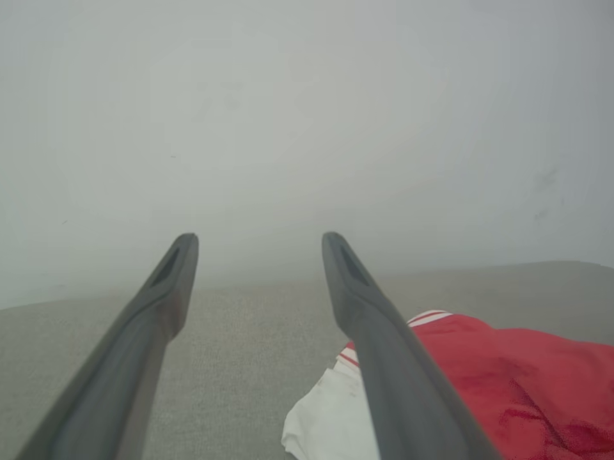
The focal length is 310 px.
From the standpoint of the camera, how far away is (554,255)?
880mm

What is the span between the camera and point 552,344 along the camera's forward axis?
11.21 inches

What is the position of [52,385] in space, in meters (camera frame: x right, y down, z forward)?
(-0.245, 0.152, 0.273)

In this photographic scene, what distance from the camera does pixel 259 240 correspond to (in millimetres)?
631

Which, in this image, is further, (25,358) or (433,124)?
(433,124)

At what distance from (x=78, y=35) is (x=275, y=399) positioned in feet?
1.84

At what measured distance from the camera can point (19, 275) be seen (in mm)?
535

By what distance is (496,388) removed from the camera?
0.902 feet

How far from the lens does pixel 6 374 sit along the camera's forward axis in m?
0.28

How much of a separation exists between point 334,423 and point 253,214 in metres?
0.41

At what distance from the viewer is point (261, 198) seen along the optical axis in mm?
597

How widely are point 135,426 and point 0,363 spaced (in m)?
0.39

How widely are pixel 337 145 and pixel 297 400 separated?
0.44 m

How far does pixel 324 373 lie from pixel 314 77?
1.508ft

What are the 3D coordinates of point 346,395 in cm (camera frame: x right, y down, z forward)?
(3.7, 15.5, 30.0)

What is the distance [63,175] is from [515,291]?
0.75m

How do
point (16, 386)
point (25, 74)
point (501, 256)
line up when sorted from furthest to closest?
point (501, 256)
point (25, 74)
point (16, 386)

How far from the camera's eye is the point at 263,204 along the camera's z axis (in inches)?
23.72

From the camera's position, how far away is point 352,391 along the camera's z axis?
0.998 feet

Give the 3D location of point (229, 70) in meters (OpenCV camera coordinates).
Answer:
(-0.127, -0.262, 0.494)

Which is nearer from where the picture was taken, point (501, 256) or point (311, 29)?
point (311, 29)

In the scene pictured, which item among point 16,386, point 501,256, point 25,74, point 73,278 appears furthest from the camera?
point 501,256

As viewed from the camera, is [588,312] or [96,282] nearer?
[588,312]
